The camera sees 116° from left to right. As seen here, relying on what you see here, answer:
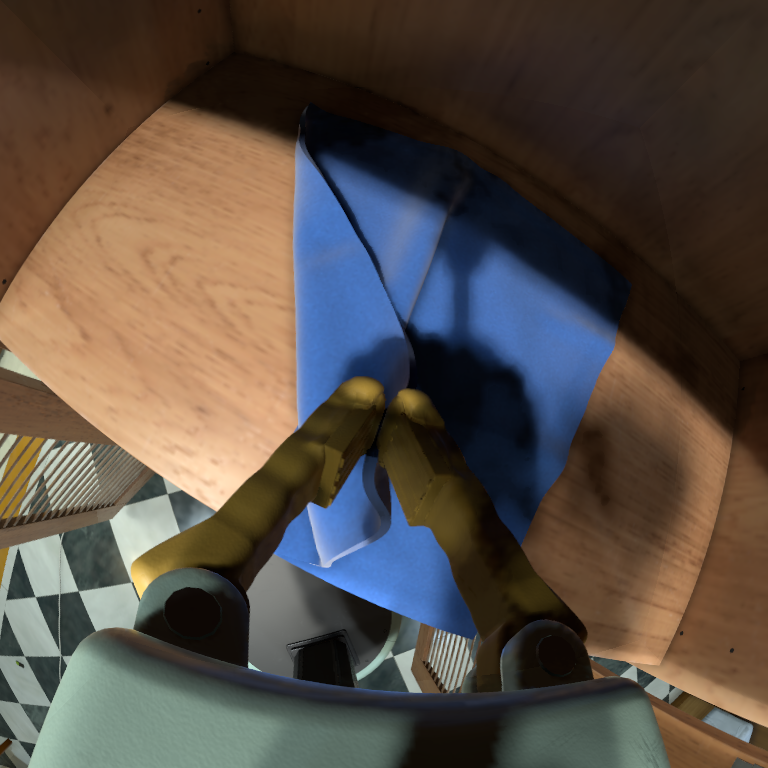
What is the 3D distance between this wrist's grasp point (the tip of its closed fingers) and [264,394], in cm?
10.3

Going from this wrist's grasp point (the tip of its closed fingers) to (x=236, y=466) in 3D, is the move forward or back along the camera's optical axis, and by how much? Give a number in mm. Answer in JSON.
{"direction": "forward", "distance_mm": 67}

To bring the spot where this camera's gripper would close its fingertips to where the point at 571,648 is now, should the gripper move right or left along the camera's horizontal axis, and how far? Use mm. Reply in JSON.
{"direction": "right", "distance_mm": 38}

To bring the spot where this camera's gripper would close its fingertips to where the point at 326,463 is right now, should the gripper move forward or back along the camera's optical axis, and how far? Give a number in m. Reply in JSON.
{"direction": "back", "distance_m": 0.040}

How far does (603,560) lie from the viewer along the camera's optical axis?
23.1 cm

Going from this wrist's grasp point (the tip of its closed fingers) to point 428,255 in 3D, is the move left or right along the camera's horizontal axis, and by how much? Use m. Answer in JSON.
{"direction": "right", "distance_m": 0.028}

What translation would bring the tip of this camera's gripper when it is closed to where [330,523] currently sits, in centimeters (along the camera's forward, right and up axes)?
(3.3, -2.4, -5.4)

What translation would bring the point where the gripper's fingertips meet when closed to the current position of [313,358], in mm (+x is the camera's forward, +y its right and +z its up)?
(61, -36, 25)

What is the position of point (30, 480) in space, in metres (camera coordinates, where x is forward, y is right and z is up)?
(0.776, -1.086, -0.297)

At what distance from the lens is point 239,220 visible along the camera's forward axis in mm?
229

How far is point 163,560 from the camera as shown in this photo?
0.174 feet

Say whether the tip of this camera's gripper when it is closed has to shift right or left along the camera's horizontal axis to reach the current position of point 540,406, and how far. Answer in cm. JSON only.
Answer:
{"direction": "right", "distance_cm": 10.6}

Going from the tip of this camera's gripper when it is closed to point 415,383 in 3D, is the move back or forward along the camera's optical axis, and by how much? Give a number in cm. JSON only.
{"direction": "forward", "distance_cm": 3.2}

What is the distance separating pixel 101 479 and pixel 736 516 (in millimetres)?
933

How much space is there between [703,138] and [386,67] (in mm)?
258

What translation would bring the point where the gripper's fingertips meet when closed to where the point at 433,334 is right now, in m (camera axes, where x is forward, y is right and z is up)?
(0.099, 0.032, 0.042)

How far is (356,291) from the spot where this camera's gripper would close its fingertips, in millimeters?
98

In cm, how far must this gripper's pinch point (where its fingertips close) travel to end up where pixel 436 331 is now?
11.4

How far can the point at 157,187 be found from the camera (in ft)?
0.732

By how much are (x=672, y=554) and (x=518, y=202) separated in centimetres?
33.4
